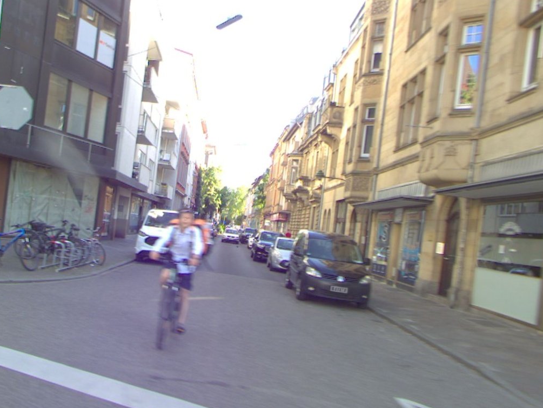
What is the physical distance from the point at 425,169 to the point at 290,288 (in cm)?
523

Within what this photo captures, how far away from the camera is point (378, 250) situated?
24.0 meters

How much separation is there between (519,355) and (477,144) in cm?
716

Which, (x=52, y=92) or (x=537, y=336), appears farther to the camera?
(x=52, y=92)

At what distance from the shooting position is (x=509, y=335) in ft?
38.3

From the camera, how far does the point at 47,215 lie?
1917 centimetres

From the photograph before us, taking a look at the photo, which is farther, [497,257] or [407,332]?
[497,257]

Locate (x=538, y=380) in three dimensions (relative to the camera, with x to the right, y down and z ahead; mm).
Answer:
(3599, 2342, 7905)

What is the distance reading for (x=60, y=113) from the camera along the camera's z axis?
23125 millimetres

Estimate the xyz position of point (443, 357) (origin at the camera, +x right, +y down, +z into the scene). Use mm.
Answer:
(2702, 2395, 9044)

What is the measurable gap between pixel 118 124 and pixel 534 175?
20.2 m

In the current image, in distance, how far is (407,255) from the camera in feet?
64.7

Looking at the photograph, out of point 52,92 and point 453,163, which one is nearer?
point 453,163

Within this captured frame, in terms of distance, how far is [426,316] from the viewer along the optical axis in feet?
43.8

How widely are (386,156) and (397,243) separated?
13.3 feet

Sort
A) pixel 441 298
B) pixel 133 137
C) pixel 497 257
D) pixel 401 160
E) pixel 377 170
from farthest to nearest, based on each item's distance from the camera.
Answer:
pixel 133 137
pixel 377 170
pixel 401 160
pixel 441 298
pixel 497 257

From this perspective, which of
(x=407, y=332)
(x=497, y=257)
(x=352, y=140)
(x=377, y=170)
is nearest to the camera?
(x=407, y=332)

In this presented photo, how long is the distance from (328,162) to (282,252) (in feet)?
49.2

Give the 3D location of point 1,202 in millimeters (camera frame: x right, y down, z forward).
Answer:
(-9115, -87, 16920)

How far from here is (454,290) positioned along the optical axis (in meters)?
15.5

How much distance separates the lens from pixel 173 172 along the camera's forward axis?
50739 mm

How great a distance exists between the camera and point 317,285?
42.9 feet

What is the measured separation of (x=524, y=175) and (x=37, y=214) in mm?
15404
